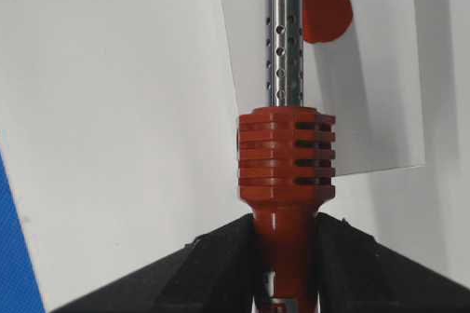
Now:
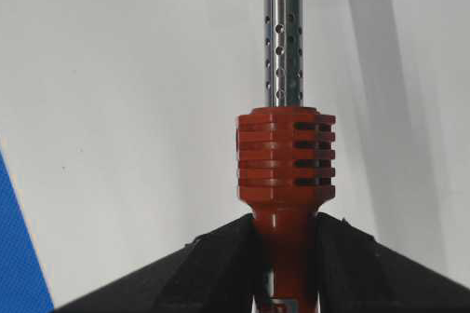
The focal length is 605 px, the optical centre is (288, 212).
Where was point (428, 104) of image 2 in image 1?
hidden
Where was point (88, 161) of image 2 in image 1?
out of view
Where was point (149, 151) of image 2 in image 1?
out of view
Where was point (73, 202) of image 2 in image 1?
out of view
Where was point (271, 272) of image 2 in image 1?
moved
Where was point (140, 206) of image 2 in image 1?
out of view
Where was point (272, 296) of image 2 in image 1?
moved
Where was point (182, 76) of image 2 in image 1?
hidden
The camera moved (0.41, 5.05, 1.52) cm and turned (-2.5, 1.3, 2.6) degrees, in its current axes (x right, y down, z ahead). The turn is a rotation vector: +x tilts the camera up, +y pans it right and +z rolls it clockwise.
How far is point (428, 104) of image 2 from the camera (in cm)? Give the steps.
In image 1: hidden, so can't triangulate
Depth ≈ 20.2 cm
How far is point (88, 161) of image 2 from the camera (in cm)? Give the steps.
In image 1: out of view, so can't triangulate
Depth ≈ 21.0 cm
